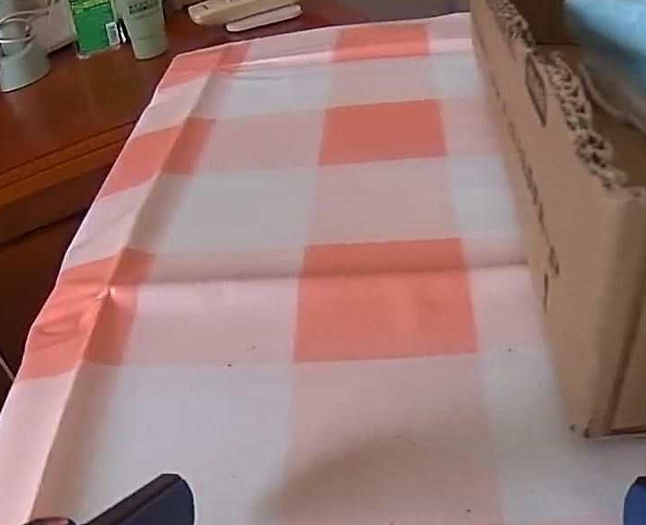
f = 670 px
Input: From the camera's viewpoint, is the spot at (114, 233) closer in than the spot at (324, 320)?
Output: no
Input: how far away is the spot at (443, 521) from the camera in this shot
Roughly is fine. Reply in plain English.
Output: Along the camera's viewing axis, the spot at (443, 521) is 0.15 meters out.
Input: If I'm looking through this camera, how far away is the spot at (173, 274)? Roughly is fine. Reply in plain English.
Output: The depth at the spot at (173, 274) is 0.23 meters.
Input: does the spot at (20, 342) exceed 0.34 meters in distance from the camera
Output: yes
